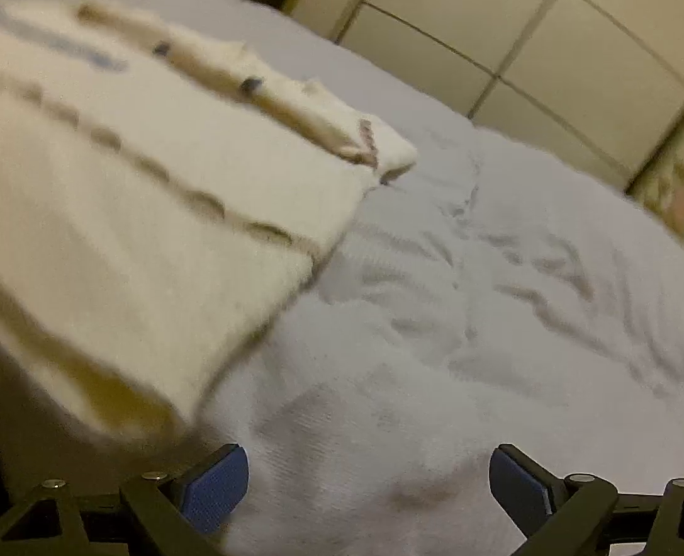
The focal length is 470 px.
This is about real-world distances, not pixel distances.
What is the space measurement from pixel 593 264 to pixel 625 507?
0.48 meters

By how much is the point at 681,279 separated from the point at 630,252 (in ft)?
0.35

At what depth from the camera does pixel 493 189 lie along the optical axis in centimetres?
56.2

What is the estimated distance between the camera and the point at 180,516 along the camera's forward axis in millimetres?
73

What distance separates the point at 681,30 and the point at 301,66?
2431 mm

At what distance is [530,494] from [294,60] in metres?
0.70

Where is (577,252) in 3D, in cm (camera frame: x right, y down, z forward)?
(26.8, -3.6, 49.0)

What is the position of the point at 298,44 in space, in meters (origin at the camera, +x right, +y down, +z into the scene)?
(-0.084, -0.434, 0.790)

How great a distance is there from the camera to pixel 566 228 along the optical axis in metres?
0.52

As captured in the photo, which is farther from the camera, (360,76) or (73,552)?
(360,76)

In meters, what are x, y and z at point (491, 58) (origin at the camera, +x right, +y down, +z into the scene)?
(0.759, -1.194, 2.221)

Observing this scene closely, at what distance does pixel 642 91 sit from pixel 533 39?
65.2 centimetres

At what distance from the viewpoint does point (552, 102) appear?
7.261 ft

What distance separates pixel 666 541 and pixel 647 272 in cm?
57.4

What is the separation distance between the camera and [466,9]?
214.6cm

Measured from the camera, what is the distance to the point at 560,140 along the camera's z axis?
2.27 metres

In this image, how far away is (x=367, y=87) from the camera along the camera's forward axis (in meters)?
0.75

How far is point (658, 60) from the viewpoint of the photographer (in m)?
1.91

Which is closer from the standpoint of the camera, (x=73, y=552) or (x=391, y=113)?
(x=73, y=552)

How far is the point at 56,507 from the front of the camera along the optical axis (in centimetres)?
7.0
